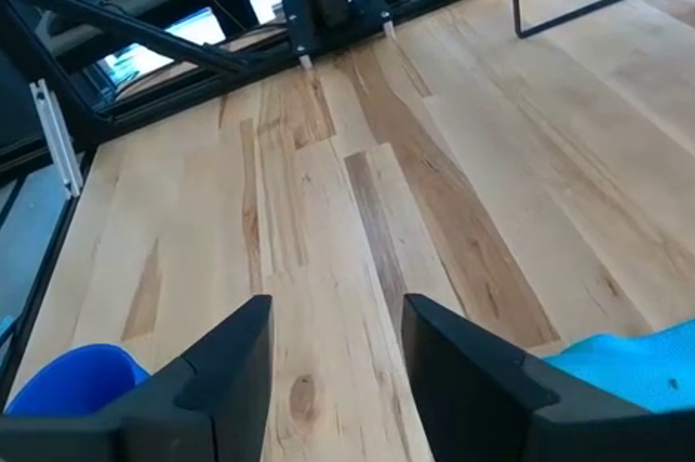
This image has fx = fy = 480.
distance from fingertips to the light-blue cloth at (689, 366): 21.5 cm.
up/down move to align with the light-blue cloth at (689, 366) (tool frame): Down by 8.3 cm.
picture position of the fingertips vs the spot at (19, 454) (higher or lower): Higher.
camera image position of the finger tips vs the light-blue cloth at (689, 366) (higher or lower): Higher.
